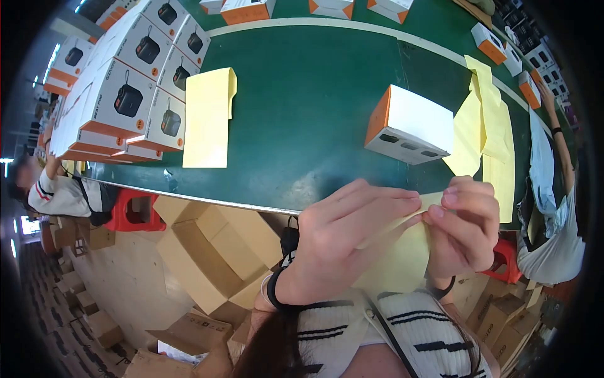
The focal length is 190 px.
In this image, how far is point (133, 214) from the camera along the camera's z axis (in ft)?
3.907

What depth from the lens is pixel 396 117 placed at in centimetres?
18.4

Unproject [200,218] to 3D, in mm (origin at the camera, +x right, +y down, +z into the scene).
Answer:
(-606, 166, 1136)

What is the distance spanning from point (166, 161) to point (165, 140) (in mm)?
85

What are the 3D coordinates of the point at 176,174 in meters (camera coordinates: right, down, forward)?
(-0.245, -0.037, 0.346)

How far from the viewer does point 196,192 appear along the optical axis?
1.115 feet

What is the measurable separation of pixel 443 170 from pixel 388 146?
0.421 feet

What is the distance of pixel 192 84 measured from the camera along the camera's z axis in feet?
1.003

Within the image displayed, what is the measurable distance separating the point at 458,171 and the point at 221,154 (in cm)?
45.0

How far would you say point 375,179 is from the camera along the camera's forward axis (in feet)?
0.985

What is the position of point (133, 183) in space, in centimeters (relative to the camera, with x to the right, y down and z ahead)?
(-41.2, -2.4, 36.7)

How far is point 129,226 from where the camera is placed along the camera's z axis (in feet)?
2.972

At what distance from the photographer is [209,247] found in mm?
1125

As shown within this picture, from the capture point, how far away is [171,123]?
0.290 meters

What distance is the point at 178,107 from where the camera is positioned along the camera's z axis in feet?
0.985
